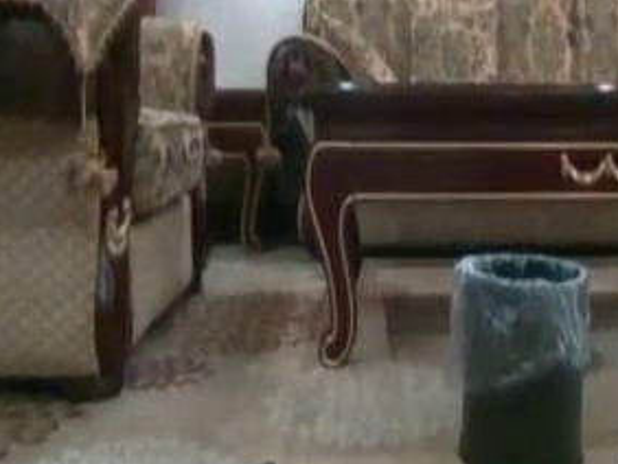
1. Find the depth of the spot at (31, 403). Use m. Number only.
1.58
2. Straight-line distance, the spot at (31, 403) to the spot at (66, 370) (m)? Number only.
0.11
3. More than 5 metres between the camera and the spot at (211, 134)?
No
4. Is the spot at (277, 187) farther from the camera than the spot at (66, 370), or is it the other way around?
spot at (277, 187)
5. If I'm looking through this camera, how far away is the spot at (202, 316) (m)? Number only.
2.13
